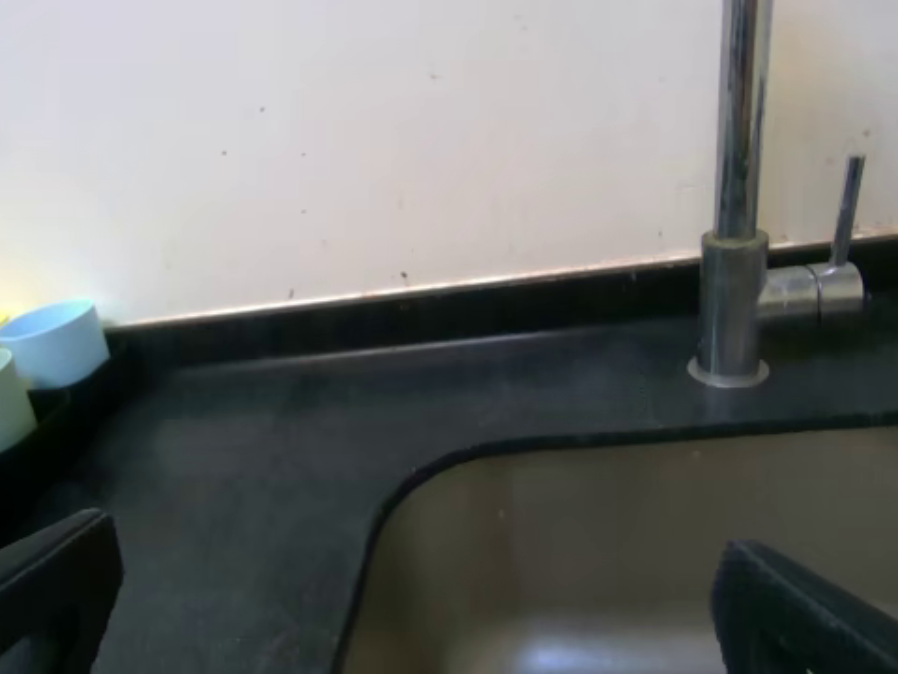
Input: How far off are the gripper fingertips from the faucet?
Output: 338 mm
